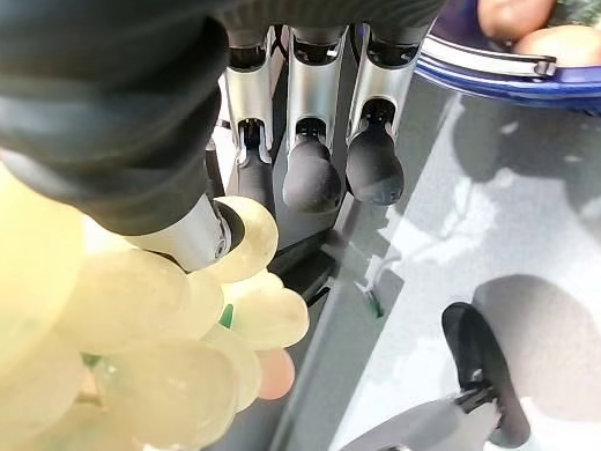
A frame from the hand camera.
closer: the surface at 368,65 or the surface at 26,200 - The surface at 26,200.
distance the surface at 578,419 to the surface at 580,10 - 51.5 cm.
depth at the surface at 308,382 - 86.7 cm.
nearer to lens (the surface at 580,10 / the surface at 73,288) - The surface at 73,288.
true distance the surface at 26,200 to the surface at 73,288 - 2.0 cm.
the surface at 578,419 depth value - 53.1 cm.
